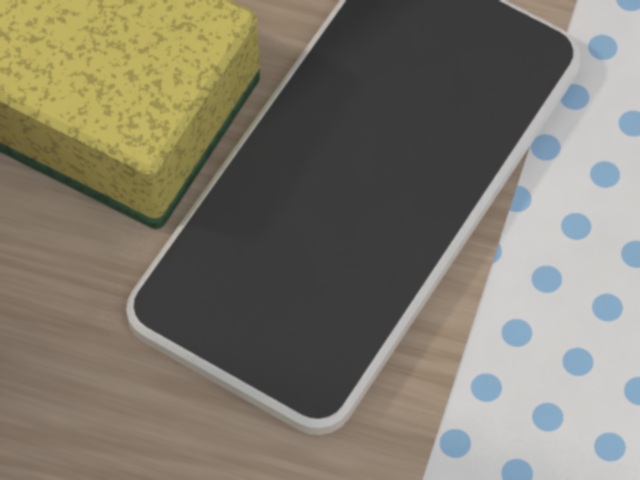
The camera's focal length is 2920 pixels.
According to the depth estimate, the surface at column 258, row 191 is 33.2 inches from the camera.
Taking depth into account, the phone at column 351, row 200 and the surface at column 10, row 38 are 4.3 inches apart.
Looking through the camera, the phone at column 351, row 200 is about 33.2 inches away.
